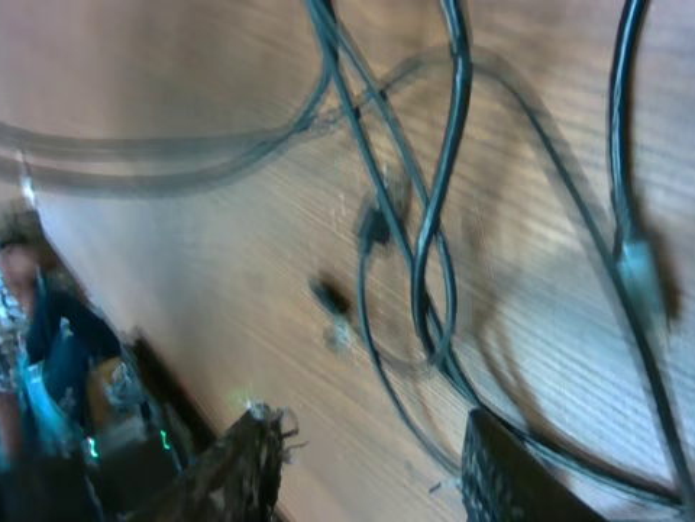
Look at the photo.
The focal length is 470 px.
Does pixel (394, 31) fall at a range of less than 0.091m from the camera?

Nope.

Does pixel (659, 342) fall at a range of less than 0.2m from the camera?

Yep.

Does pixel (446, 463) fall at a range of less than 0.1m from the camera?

Nope.

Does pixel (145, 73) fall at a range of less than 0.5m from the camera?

Yep.

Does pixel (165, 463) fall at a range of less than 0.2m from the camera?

Nope.

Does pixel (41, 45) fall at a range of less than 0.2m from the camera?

Nope.

